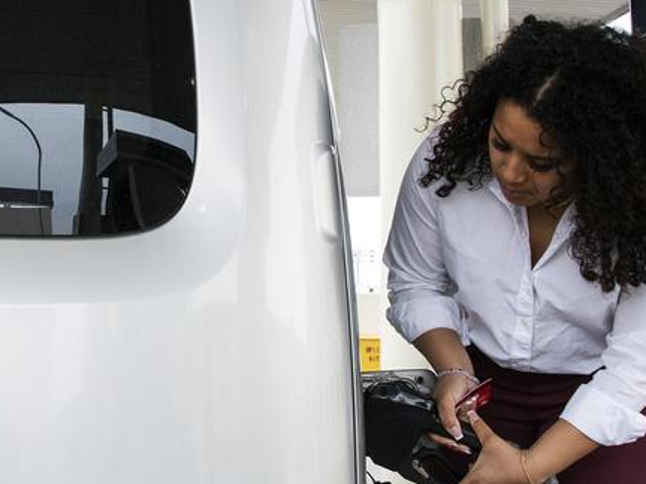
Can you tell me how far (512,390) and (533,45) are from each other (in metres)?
0.68

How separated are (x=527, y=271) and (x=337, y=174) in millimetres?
796

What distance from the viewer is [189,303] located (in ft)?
4.89

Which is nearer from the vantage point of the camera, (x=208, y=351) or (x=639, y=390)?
(x=208, y=351)

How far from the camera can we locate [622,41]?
2.37 metres

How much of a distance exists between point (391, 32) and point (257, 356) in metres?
6.53

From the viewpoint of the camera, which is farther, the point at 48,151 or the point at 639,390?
the point at 639,390

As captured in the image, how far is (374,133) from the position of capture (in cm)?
1578

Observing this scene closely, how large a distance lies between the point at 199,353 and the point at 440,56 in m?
6.58

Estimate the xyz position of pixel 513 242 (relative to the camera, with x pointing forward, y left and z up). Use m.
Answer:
(2.39, -0.37, 0.00)

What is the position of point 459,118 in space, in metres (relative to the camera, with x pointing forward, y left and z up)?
(2.46, -0.27, 0.24)

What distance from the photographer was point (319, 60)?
1.69 m

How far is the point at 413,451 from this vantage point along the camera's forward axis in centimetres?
212

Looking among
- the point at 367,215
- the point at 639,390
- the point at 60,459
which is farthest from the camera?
the point at 367,215

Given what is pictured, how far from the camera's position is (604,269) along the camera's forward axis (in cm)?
225

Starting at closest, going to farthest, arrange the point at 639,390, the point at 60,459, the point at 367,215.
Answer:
the point at 60,459 < the point at 639,390 < the point at 367,215

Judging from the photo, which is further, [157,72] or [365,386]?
[365,386]

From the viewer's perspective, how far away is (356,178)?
16382mm

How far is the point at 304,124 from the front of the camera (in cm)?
161

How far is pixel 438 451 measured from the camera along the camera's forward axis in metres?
2.18

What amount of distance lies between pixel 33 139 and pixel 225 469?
0.48 meters

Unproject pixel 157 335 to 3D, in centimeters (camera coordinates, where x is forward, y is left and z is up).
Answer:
(147, 20, -11)

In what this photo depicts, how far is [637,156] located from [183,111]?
3.28ft
